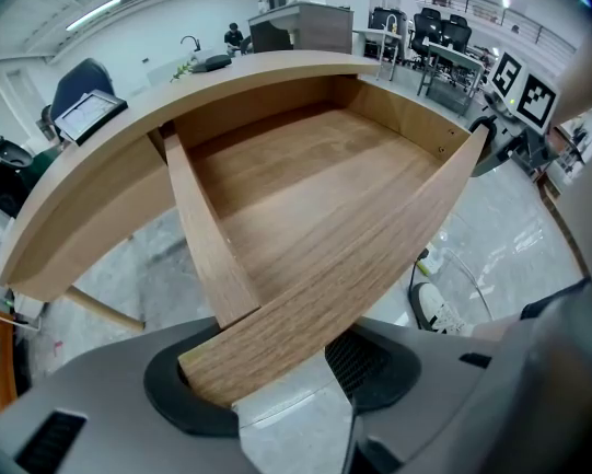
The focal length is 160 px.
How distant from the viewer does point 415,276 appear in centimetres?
46.0

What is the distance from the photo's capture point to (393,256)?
7.5cm

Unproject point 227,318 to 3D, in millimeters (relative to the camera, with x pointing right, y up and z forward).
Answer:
(-28, -34, 62)

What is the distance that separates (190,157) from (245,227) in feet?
0.411

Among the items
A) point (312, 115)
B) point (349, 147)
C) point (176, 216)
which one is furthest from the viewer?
point (176, 216)

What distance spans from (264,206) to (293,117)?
159 millimetres

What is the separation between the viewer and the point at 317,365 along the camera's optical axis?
0.366 m

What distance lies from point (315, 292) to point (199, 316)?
1.655ft

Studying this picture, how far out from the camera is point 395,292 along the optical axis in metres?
0.446

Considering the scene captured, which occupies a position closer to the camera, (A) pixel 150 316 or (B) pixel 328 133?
(B) pixel 328 133

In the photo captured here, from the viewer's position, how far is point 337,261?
72mm

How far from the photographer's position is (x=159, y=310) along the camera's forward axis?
413 mm

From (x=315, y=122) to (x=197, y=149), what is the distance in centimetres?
16.0

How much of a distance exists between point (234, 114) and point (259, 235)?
0.217 m

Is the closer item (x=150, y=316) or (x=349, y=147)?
(x=349, y=147)

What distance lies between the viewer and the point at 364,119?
0.203 metres

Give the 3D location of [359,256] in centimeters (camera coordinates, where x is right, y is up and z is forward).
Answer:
(2.9, -0.9, 7.4)

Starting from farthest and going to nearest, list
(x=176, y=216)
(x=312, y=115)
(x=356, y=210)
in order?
(x=176, y=216), (x=312, y=115), (x=356, y=210)

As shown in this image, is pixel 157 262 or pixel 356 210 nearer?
pixel 356 210

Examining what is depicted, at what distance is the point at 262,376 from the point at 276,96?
1.125 ft

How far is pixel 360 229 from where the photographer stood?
0.132 m

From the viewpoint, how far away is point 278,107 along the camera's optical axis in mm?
214

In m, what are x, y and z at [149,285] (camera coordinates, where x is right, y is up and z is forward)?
(-0.517, -0.179, 0.446)
